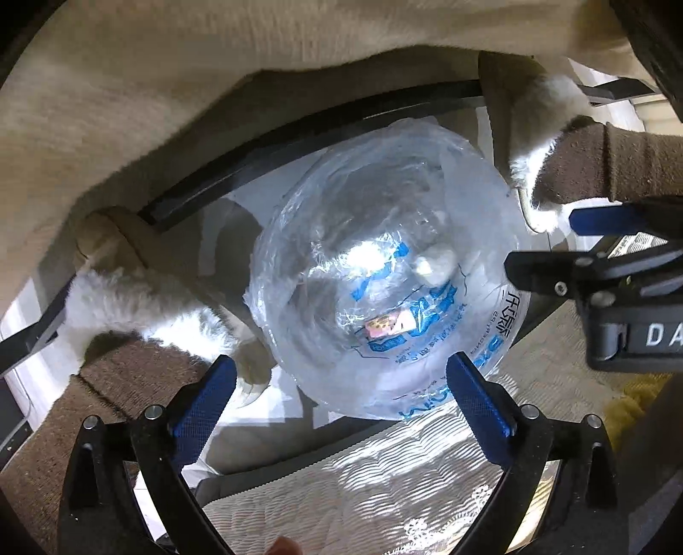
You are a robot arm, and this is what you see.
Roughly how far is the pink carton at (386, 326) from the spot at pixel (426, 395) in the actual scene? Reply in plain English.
Somewhere around 4.3 inches.

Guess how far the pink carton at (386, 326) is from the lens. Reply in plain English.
Looks like 12.9 inches.

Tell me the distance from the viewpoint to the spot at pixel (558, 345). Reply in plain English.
10.1 inches or so.

